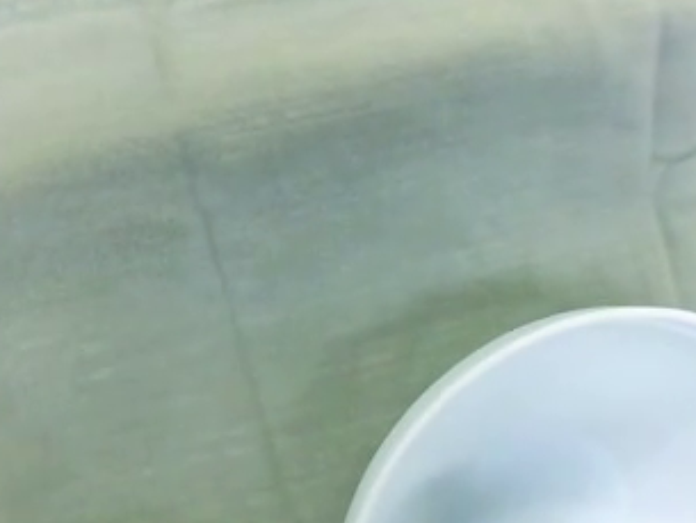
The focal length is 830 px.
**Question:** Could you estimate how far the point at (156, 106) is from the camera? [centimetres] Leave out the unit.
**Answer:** 16.1

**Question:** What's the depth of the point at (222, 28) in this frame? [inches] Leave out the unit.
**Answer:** 6.9

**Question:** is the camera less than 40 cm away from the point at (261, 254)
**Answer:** yes

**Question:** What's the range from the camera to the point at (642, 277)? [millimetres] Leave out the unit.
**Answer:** 203

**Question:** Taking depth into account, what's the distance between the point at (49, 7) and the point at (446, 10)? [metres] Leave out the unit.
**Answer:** 0.089

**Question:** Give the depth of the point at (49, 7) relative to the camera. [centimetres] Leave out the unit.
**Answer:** 17.1

